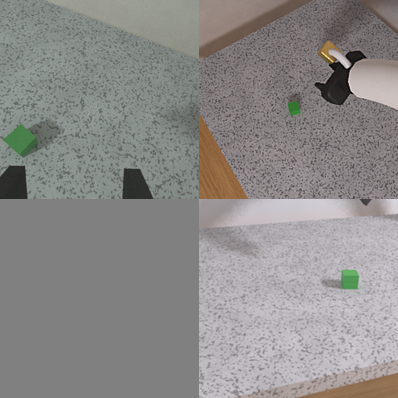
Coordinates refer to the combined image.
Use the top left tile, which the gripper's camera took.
Relative to my fingers, the block at pixel <21, 140> is on my left.
Depth-wise, along the approach, the block at pixel <21, 140> lies in front of the fingers by 0.124 metres.
